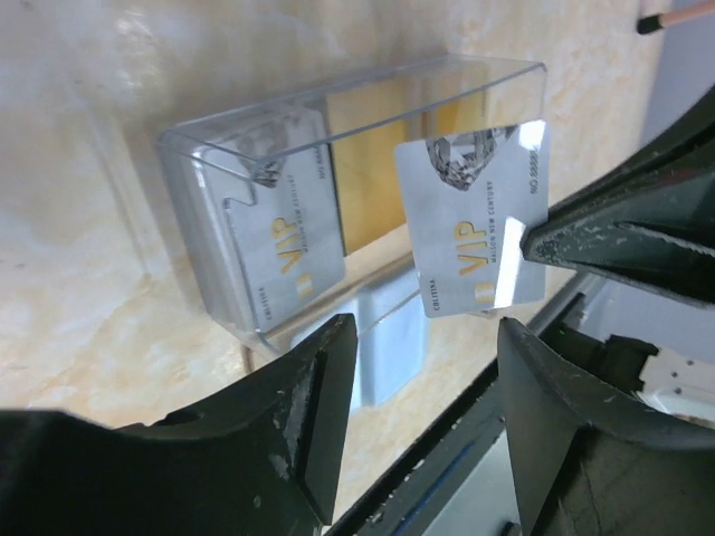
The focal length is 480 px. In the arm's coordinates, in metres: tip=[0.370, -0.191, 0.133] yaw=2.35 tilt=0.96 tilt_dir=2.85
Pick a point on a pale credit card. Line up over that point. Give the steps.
Pale credit card: at (473, 175)
Where the gripper would land: (254, 254)
Error right in the picture ≈ 0.044 m
Error up in the picture ≈ 0.036 m
Picture right, in the arm's axes = (cos(yaw), sin(yaw)) = (cos(2.35), sin(2.35)) = (-0.703, 0.711)
Picture up, in the arm's axes = (-sin(yaw), cos(yaw)) = (-0.711, -0.703)
Move = error right × picture right + error up × picture up = 0.044 × (-0.703, 0.711) + 0.036 × (-0.711, -0.703) = (-0.057, 0.006) m
Target = tip + move = (0.370, -0.191) + (-0.057, 0.006) = (0.313, -0.185) m
Distance to move = √((-0.057)² + 0.006²) = 0.057 m
Lined up to begin with (within 0.02 m)? 0.057 ≥ 0.02, so no
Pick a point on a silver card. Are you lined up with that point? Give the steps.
Silver card: at (275, 194)
Where the gripper would land: (254, 254)
Error right in the picture ≈ 0.013 m
Error up in the picture ≈ 0.023 m
Picture right, in the arm's axes = (cos(yaw), sin(yaw)) = (cos(2.35), sin(2.35)) = (-0.703, 0.711)
Picture up, in the arm's axes = (-sin(yaw), cos(yaw)) = (-0.711, -0.703)
Move = error right × picture right + error up × picture up = 0.013 × (-0.703, 0.711) + 0.023 × (-0.711, -0.703) = (-0.025, -0.007) m
Target = tip + move = (0.370, -0.191) + (-0.025, -0.007) = (0.345, -0.198) m
Distance to move = √((-0.025)² + (-0.007)²) = 0.026 m
Lined up (within 0.02 m)? 0.026 ≥ 0.02, so no
